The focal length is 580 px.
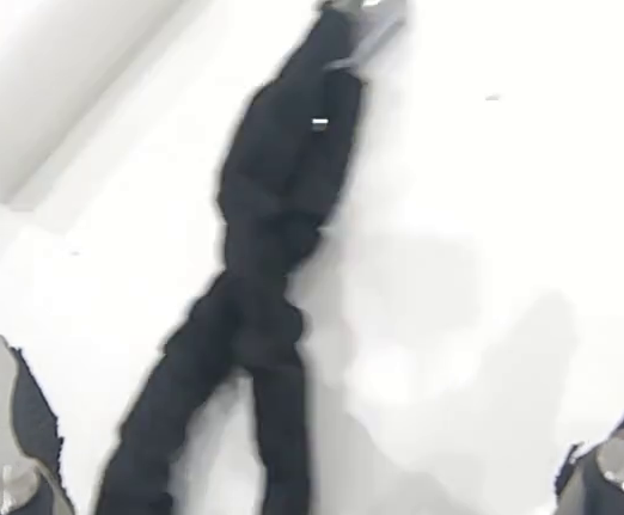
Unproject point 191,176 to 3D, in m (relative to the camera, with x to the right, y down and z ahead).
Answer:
(-0.051, -0.035, 0.251)

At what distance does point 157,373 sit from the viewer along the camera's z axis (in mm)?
215

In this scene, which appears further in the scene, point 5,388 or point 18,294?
point 18,294

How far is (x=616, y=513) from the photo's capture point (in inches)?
2.77

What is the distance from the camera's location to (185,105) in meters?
0.26

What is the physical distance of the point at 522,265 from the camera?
20.3cm

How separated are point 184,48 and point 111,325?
0.13 m

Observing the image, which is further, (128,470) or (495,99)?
(495,99)

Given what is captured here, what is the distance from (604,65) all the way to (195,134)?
165 millimetres

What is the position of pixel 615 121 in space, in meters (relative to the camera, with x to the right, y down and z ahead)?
(0.110, -0.049, 0.208)

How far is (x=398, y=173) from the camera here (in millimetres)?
225

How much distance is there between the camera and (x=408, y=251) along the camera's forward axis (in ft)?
0.71

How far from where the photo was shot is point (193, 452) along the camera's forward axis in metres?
0.21

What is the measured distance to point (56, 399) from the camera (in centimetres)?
24.0

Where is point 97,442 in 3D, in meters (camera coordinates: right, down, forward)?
(-0.087, 0.075, 0.228)

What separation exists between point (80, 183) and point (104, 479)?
135 millimetres

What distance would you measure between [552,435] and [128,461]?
14.9 centimetres

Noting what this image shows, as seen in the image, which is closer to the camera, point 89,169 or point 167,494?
point 167,494

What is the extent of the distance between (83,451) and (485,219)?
0.18m

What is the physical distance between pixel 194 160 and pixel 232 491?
13.8 centimetres

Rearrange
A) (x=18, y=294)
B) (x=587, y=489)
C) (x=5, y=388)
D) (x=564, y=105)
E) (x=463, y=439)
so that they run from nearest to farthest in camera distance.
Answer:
(x=587, y=489), (x=5, y=388), (x=463, y=439), (x=564, y=105), (x=18, y=294)

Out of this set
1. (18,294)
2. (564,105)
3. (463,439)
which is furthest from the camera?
(18,294)

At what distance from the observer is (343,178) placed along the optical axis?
8.79 inches
